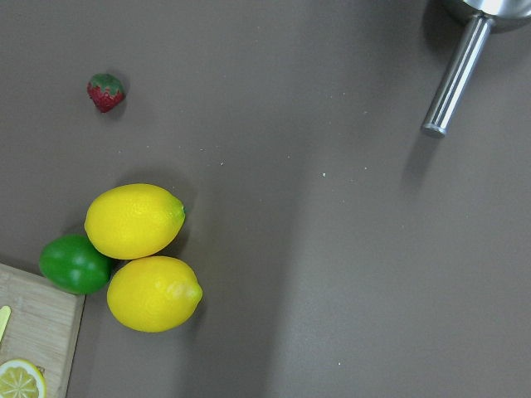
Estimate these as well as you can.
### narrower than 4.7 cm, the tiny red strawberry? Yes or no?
Yes.

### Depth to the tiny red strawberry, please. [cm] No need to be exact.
36 cm.

